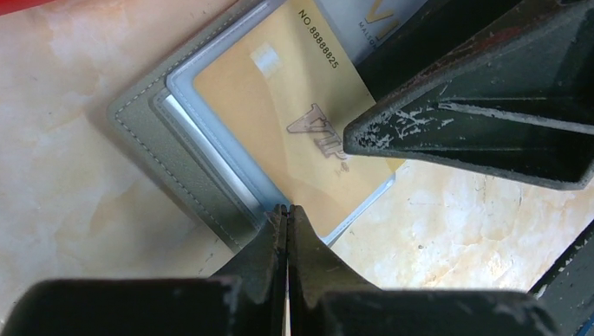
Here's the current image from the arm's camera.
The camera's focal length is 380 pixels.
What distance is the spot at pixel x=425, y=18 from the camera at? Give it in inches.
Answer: Roughly 5.4 inches.
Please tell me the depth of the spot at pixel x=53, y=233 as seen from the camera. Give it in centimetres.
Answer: Looks like 11.6 centimetres.
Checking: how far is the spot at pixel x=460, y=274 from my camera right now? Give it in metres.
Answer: 0.222 metres, roughly.
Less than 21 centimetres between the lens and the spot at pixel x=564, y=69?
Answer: Yes.
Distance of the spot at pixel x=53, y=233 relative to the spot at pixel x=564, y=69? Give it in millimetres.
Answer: roughly 165 millimetres
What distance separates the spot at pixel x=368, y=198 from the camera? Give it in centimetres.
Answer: Its depth is about 17.2 centimetres.
